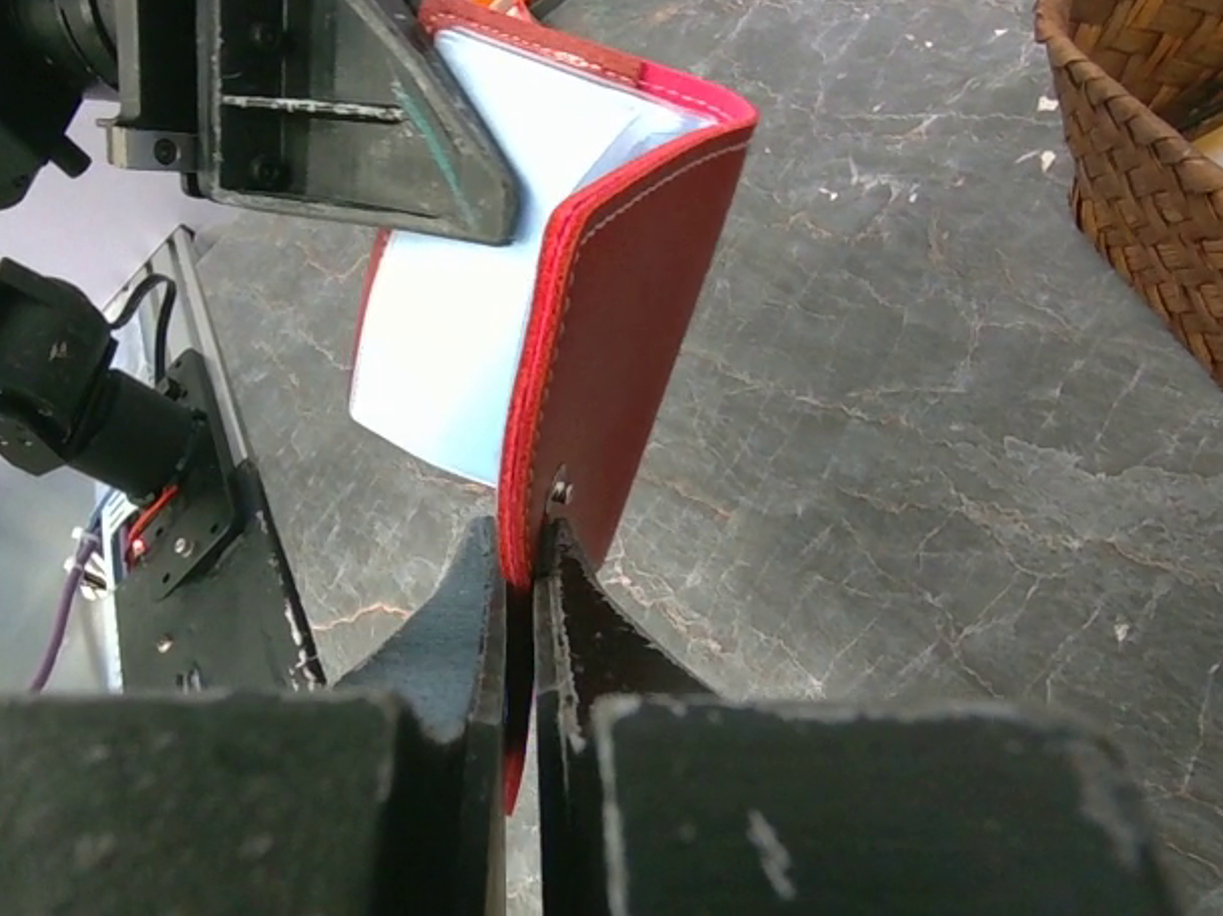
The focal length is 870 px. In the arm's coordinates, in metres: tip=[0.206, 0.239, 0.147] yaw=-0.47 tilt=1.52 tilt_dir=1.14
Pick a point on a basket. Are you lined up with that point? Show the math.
Basket: pixel (1185, 33)
Going straight down, the gripper lands at: (807, 735)
Offset right in the picture ~ 0.149 m
Offset up in the picture ~ 0.151 m
Picture right, in the arm's axes = (cos(yaw), sin(yaw)) = (cos(-0.47), sin(-0.47)) = (0.892, -0.453)
Picture up, in the arm's axes = (-sin(yaw), cos(yaw)) = (0.453, 0.892)
Move = offset right * picture right + offset up * picture up = 0.149 * (0.892, -0.453) + 0.151 * (0.453, 0.892) = (0.201, 0.067) m
Goal = tip + move = (0.206, 0.239) + (0.201, 0.067) = (0.407, 0.306) m
Length of the move = sqrt(0.201**2 + 0.067**2) = 0.212 m
Lined up (within 0.02 m)? 0.212 >= 0.02, so no
